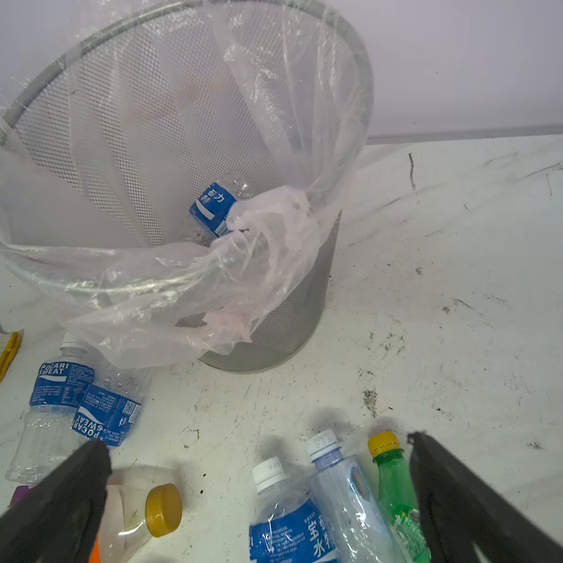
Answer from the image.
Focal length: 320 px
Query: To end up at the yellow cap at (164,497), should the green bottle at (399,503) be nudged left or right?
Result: left
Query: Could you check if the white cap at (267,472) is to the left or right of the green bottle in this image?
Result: left
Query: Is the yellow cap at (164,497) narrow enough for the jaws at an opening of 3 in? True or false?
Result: true
